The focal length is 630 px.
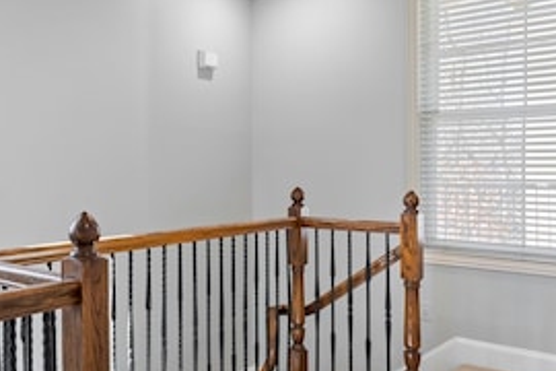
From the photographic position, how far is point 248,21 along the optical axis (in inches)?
188

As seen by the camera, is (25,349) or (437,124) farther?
(437,124)

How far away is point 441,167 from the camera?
13.5 ft

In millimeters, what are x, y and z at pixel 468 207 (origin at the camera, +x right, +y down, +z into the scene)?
(1082, 124, 4045)

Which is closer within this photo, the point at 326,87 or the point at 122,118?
the point at 122,118

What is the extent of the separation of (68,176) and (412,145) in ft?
6.99

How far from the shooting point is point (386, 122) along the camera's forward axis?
4258 millimetres

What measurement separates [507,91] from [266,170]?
5.54 ft

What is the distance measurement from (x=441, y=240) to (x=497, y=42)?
121 centimetres

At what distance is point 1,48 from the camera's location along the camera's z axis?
2929 mm

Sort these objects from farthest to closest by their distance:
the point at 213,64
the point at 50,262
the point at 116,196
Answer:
the point at 213,64
the point at 116,196
the point at 50,262

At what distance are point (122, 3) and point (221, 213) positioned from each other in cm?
166

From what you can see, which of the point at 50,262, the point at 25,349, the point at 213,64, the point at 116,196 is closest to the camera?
the point at 25,349

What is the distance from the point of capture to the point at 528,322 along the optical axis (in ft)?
12.8

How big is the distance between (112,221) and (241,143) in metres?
1.44

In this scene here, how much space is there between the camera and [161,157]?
13.1 ft

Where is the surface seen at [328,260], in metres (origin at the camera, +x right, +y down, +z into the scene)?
(0.31, 0.52, 4.54)

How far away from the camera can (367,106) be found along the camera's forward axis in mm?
4325

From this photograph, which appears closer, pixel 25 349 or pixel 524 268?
pixel 25 349

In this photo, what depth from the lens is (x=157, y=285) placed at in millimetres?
3912

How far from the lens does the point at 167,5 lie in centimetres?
402

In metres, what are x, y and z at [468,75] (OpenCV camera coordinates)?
(1.08, -0.66, 4.02)

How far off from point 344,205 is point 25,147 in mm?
2232
